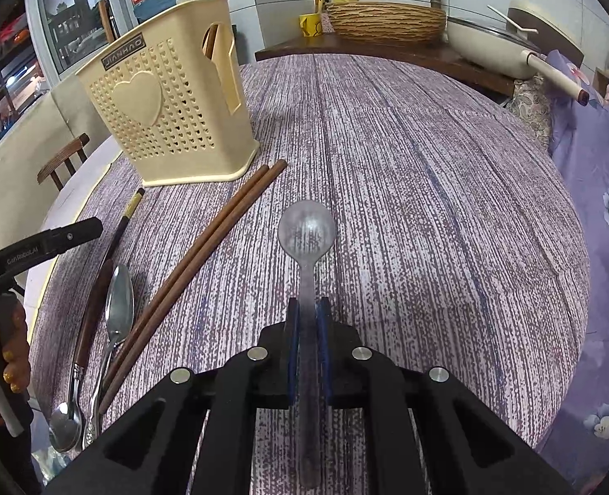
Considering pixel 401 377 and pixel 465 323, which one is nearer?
pixel 401 377

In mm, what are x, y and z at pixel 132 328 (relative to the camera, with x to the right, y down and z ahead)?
(-115, 55, 134)

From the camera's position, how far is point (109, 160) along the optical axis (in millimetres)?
307

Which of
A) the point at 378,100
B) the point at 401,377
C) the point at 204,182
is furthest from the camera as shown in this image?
the point at 378,100

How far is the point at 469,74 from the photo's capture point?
398 mm

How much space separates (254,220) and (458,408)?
0.530 feet

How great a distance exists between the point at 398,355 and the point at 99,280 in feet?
0.712

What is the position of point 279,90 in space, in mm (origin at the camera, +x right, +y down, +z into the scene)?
(-39, -237, 327)

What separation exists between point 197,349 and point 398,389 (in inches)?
4.35

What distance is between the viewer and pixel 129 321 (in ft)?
0.433

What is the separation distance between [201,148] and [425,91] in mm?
319

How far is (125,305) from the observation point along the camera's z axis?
5.26 inches

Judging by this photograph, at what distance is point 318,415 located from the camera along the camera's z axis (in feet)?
0.325

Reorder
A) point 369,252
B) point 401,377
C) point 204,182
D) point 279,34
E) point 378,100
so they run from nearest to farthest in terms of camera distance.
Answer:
point 401,377, point 369,252, point 204,182, point 378,100, point 279,34

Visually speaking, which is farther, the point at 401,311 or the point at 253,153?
the point at 253,153

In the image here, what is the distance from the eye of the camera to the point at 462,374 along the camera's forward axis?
0.319 feet

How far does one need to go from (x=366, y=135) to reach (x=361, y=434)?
0.239m

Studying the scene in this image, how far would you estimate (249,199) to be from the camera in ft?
0.598

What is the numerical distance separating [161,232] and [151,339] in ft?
0.294

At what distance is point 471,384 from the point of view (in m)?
0.093

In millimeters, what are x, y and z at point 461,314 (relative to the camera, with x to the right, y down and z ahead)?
(86, 37, 116)

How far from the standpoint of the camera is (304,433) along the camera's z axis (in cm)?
9.4

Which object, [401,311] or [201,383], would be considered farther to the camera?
[401,311]
